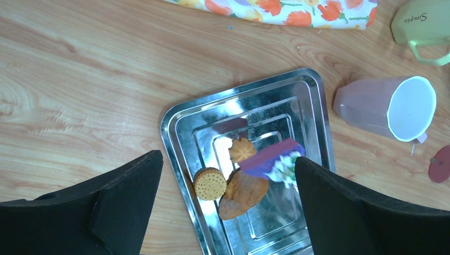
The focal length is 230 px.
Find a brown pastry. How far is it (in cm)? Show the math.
Pixel: (247, 188)
Edges: (225, 190), (255, 204)
Size in the image = √((255 - 225)² + (204 - 190)²) = 33 px
Physical size ≈ 5.1 cm
Distance = focal length · physical size / size in the image = 230 · 5.1 / 33 = 35.5 cm
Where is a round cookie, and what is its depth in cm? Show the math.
Pixel: (210, 181)
Edges: (193, 183), (226, 183)
Size in the image = 226 - 193 = 33 px
Physical size ≈ 4.8 cm
Distance = focal length · physical size / size in the image = 230 · 4.8 / 33 = 33.5 cm
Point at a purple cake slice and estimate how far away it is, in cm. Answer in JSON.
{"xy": [269, 166], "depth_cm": 24.1}
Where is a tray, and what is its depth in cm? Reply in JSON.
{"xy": [270, 110], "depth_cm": 35.3}
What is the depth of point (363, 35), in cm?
37.6
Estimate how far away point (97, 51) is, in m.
0.276
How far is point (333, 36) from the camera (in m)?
0.361
